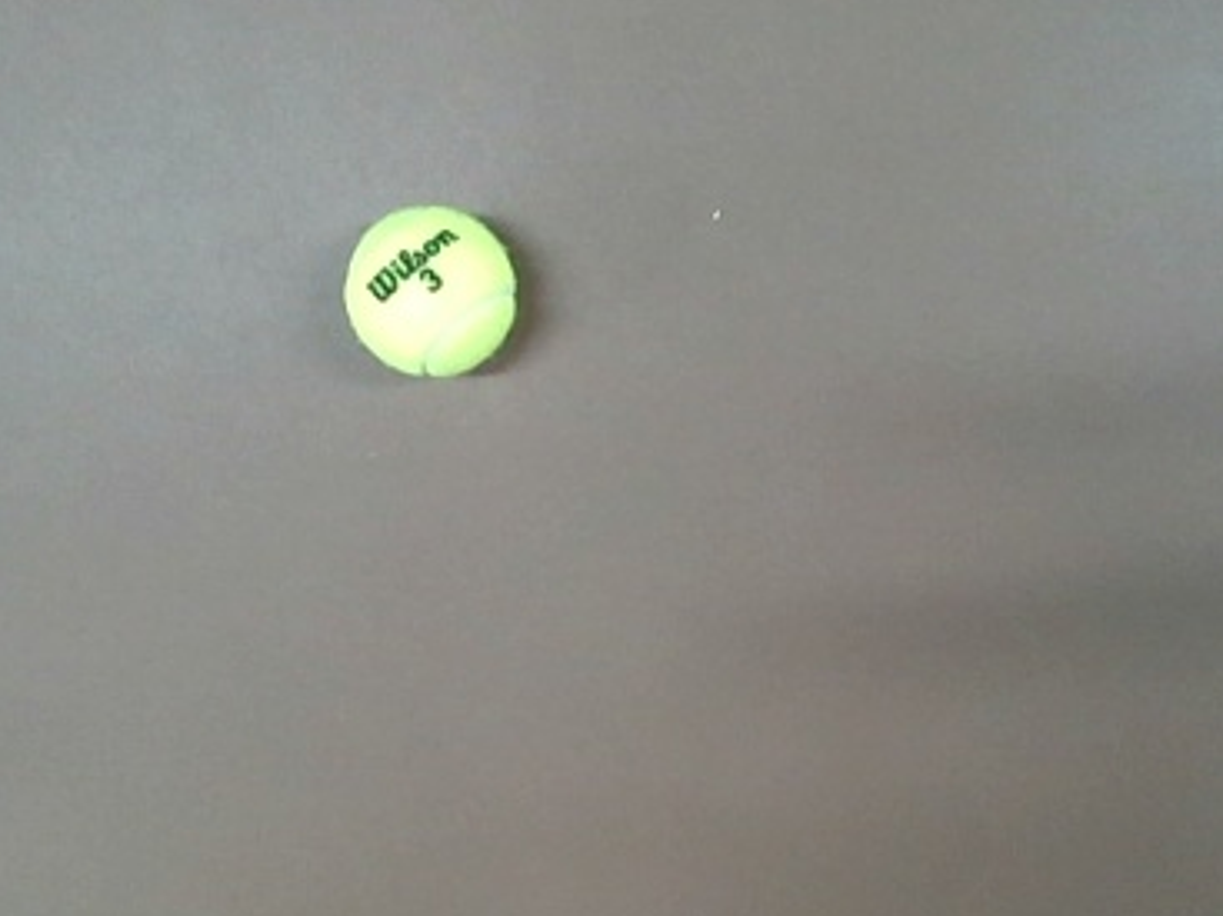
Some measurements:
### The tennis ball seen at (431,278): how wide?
6.7 cm.

